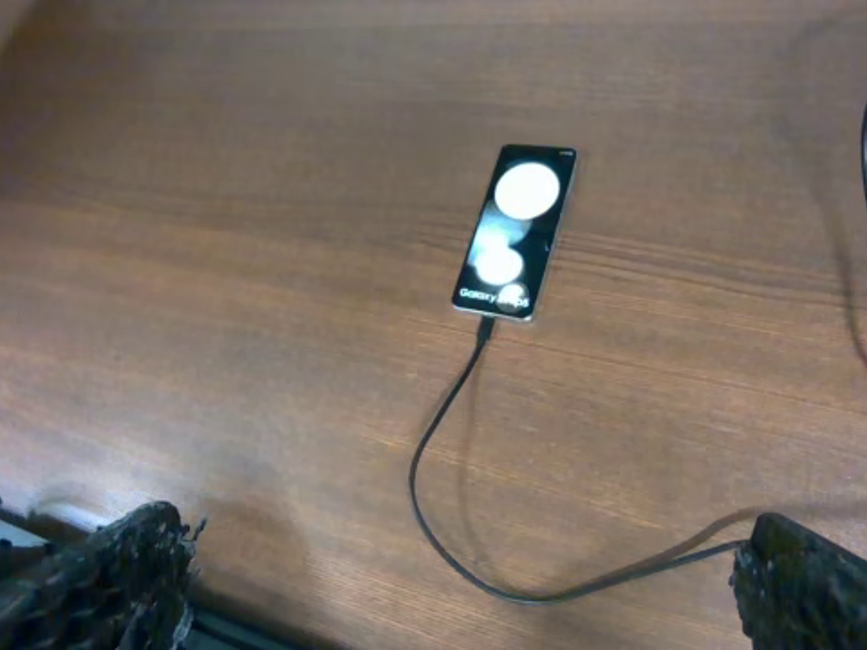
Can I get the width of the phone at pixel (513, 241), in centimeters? 7.0 cm
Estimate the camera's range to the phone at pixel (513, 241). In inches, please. 19.5 in
